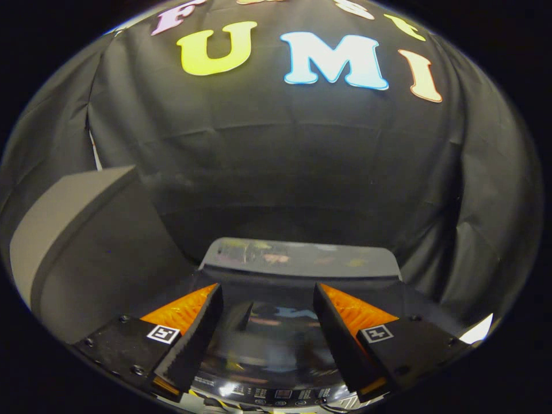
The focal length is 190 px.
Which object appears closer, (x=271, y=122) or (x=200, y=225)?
(x=271, y=122)

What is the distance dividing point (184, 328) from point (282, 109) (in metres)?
0.675

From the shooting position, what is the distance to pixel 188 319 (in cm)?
7.8

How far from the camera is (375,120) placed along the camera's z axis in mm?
516

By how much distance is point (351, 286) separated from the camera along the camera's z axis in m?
0.259

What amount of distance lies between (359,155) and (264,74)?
47.3cm

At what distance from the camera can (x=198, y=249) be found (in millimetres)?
923

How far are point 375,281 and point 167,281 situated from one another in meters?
0.353

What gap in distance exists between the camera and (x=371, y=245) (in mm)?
858

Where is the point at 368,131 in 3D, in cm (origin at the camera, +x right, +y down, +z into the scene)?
(32.0, -30.0, 54.6)

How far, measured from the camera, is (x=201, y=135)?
0.631m

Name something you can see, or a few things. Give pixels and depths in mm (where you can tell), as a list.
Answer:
- black cloth wall [267,167]: 687 mm
- large grey box [89,253]
- washing machine [267,351]
- control panel [273,394]

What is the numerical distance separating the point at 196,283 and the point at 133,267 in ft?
0.375

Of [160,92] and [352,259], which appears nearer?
[352,259]

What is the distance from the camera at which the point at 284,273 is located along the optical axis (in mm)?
282

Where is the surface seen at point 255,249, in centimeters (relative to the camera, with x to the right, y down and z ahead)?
(-3.6, 8.6, 32.4)

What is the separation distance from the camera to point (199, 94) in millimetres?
538

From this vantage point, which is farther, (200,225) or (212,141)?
(200,225)
